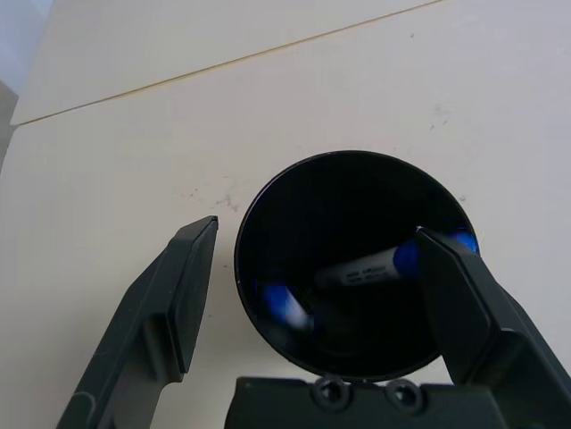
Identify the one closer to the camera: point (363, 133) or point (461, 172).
Point (461, 172)
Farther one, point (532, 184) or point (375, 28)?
Point (375, 28)
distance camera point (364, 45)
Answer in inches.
Approximately 12.8 inches
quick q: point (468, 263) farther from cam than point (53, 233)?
No
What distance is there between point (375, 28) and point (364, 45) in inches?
Approximately 1.0 inches
